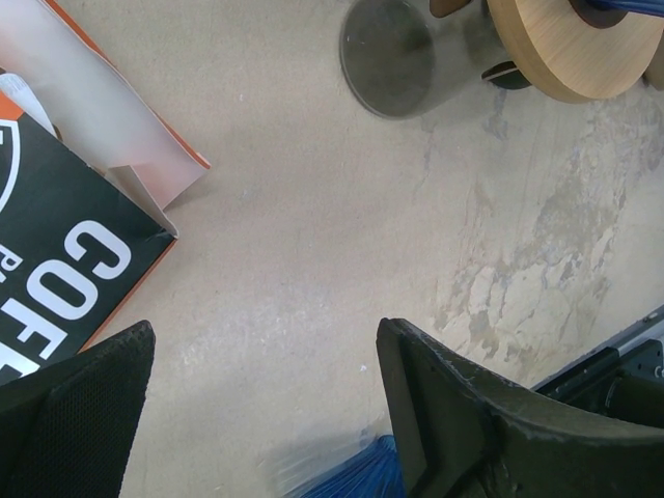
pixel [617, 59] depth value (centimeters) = 21
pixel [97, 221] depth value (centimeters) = 18
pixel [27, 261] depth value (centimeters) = 17
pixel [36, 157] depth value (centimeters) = 17
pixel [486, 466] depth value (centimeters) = 7
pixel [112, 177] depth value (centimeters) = 21
